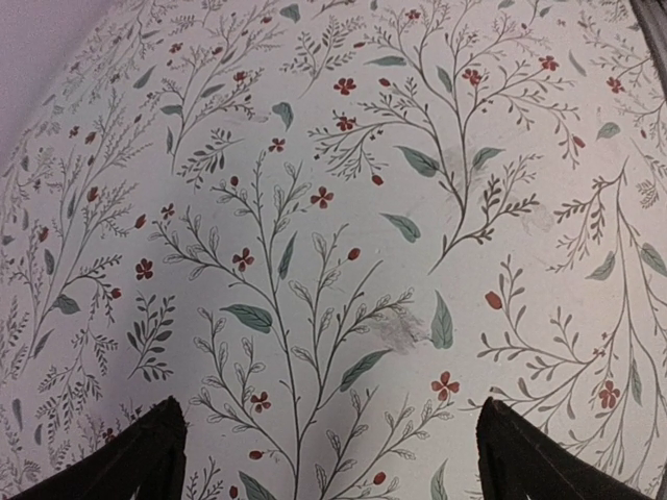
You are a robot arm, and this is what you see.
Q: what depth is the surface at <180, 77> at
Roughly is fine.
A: ~11 in
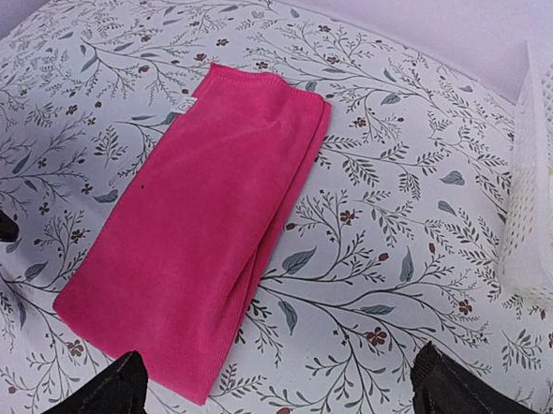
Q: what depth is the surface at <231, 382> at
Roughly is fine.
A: ~8 in
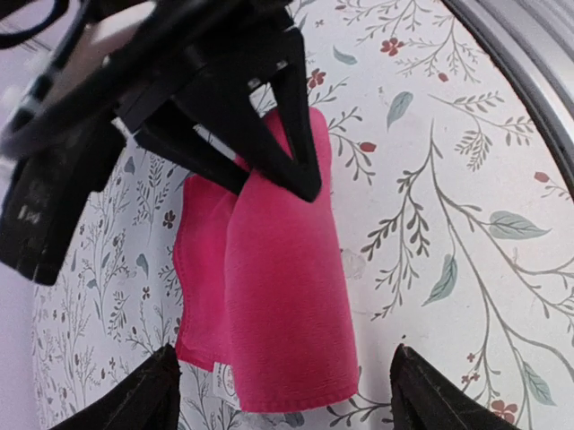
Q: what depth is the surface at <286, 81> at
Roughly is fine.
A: ~5 in
